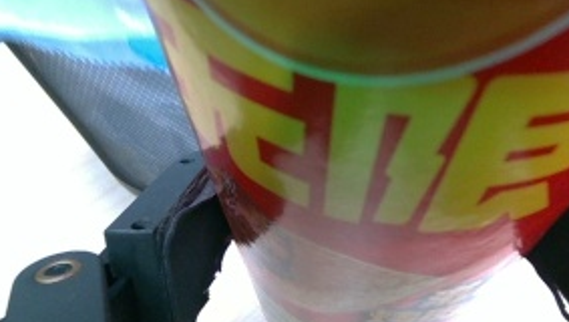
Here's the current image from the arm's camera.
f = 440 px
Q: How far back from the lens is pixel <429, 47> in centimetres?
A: About 3.3 centimetres
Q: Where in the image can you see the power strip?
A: Power strip not found
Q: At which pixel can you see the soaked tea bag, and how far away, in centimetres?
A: No soaked tea bag visible
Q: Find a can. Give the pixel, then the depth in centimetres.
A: <387, 164>, 4.3 centimetres
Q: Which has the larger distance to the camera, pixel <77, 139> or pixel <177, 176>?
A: Pixel <77, 139>
